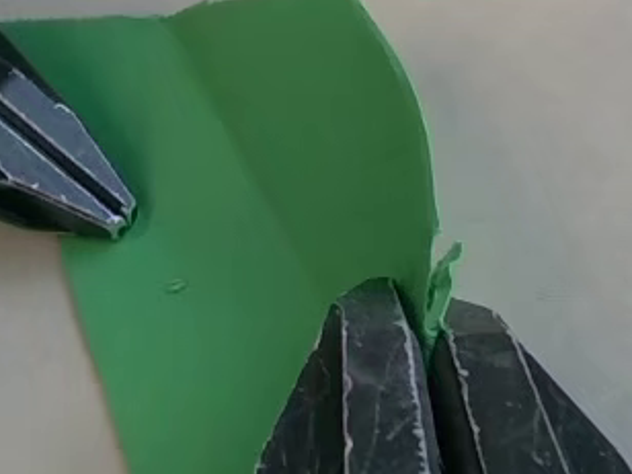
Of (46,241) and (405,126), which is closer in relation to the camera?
(405,126)

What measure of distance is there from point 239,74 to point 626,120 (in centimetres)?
6.6

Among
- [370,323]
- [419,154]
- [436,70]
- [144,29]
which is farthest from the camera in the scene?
[144,29]

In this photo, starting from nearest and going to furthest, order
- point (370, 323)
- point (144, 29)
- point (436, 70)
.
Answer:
point (370, 323)
point (436, 70)
point (144, 29)

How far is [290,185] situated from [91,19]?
78 mm

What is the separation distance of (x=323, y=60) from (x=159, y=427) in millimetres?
63

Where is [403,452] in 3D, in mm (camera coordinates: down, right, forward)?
(17, 7, 65)

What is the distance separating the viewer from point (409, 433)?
0.219 feet

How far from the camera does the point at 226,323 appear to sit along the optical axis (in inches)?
5.00

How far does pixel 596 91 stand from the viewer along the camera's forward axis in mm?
128

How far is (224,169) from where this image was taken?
142mm

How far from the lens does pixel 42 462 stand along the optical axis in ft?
0.421

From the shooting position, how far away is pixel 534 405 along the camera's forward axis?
2.80 inches

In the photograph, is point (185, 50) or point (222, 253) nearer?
point (222, 253)

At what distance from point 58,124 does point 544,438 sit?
104 mm

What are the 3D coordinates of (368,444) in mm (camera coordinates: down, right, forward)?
(17, 4, 66)

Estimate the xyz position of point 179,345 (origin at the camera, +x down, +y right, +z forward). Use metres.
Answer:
(0.017, -0.021, 0.128)

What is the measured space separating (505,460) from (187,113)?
105 millimetres

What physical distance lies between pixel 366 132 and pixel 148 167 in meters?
0.048

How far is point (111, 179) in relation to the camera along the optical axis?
14.2 cm

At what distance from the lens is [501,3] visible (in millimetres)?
144

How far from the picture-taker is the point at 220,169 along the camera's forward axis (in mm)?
142

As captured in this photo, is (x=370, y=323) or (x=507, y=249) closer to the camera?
(x=370, y=323)
